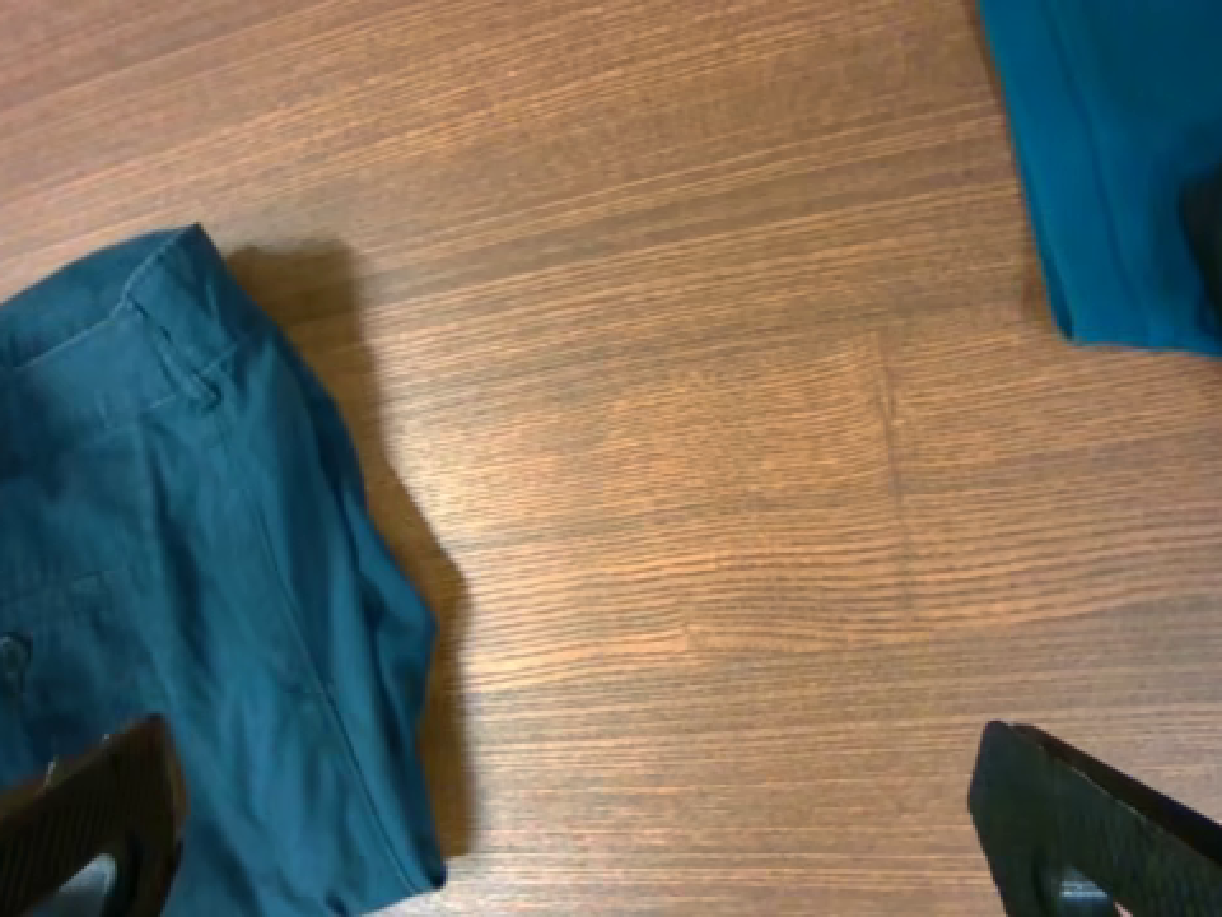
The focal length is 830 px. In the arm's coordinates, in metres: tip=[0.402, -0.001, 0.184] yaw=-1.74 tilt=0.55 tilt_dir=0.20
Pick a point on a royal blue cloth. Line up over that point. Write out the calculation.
Royal blue cloth: at (1136, 128)
Going straight down, the gripper lands at: (719, 601)
Gap right in the image ≈ 0.132 m
Gap up in the image ≈ 0.150 m
Image right, in the arm's axes = (cos(yaw), sin(yaw)) = (cos(-1.74), sin(-1.74)) = (-0.168, -0.986)
Image up, in the arm's axes = (-sin(yaw), cos(yaw)) = (0.986, -0.168)
Move = gap right × image right + gap up × image up = 0.132 × (-0.168, -0.986) + 0.150 × (0.986, -0.168) = (0.126, -0.155) m
Goal = tip + move = (0.402, -0.001) + (0.126, -0.155) = (0.528, -0.156) m
Length of the move = √(0.126² + (-0.155)²) = 0.200 m
Lined up already (within 0.02 m)? 0.200 ≥ 0.02, so no
